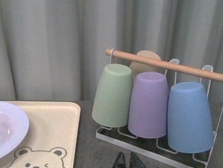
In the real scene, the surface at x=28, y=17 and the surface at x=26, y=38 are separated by 2.1 inches, point to point.
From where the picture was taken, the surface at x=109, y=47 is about 26.1 inches away.
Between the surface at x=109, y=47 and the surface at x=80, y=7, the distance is 4.5 inches.
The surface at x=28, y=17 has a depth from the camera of 23.9 inches.
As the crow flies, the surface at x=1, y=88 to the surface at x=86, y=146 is 11.7 inches.
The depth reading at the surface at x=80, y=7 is 25.0 inches.
